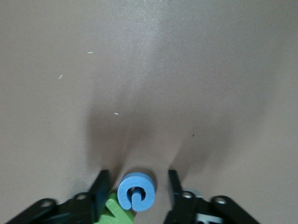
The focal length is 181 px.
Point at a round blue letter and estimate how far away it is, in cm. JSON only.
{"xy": [136, 191], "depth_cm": 14.8}
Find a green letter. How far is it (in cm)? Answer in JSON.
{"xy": [114, 212], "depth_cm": 14.9}
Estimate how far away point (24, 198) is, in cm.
15.8
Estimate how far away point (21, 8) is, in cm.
13.9
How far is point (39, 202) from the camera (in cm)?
10.5
